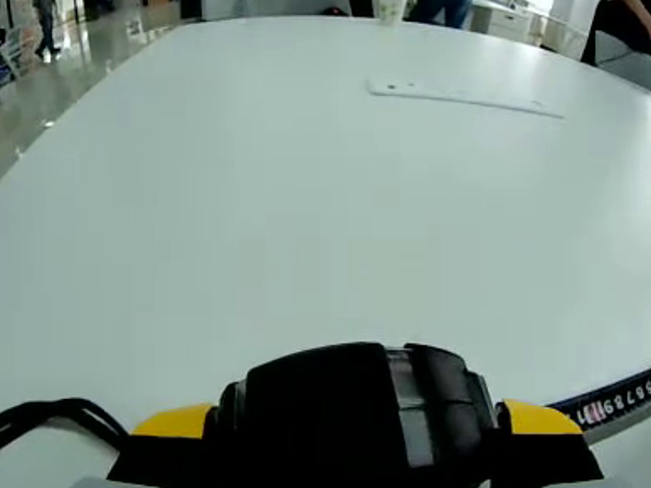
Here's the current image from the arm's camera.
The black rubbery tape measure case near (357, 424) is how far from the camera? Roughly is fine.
3 in

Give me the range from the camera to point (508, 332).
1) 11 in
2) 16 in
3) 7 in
3

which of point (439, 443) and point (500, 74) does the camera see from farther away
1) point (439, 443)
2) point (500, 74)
2

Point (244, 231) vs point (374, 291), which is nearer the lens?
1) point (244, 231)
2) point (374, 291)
2

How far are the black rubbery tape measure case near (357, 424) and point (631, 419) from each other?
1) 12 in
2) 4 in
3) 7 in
3

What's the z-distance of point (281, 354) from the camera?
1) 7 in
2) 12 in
1

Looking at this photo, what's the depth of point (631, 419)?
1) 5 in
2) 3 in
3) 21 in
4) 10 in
1

